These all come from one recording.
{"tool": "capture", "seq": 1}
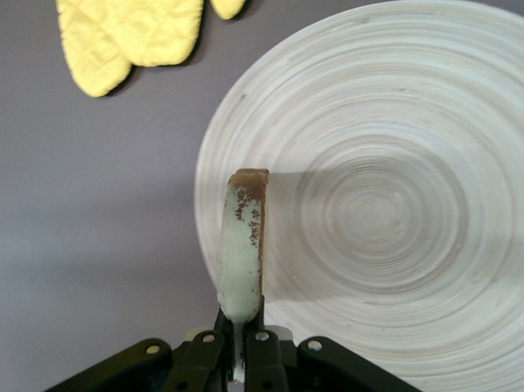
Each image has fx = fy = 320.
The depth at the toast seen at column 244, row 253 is 0.13 meters.
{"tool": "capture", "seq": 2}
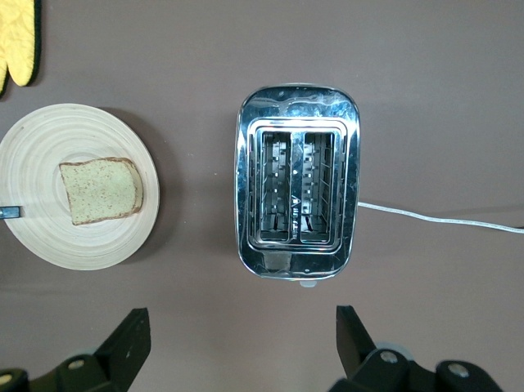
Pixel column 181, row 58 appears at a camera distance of 0.55 meters.
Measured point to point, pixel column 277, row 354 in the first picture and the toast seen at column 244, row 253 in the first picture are 0.04 meters apart.
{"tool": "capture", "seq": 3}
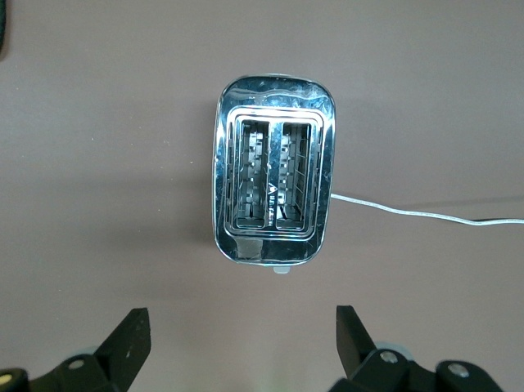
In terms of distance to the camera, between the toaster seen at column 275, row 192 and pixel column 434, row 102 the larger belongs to pixel column 434, row 102.
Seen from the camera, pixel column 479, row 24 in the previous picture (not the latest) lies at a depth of 0.51 meters.
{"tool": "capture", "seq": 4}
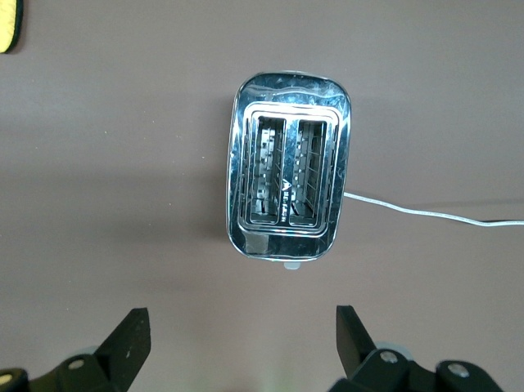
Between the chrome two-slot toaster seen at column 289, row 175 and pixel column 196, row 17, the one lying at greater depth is pixel column 196, row 17.
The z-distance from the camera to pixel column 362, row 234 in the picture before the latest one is 0.61 meters.
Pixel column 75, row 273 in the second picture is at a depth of 0.63 meters.
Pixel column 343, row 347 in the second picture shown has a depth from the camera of 0.14 meters.
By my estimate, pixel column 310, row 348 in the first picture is 0.11 meters from the camera.
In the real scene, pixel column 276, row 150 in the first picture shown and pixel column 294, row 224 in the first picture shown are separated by 0.07 meters, point to point.
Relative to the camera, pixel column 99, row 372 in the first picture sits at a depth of 0.10 meters.
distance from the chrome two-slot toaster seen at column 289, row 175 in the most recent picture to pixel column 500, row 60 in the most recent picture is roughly 0.47 meters
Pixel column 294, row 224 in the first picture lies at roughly 0.29 meters from the camera.
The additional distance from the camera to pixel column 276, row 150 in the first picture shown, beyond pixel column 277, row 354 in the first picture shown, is 0.16 meters.
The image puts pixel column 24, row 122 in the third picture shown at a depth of 0.56 meters.
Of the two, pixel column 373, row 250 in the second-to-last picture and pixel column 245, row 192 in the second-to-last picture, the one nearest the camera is pixel column 245, row 192 in the second-to-last picture.
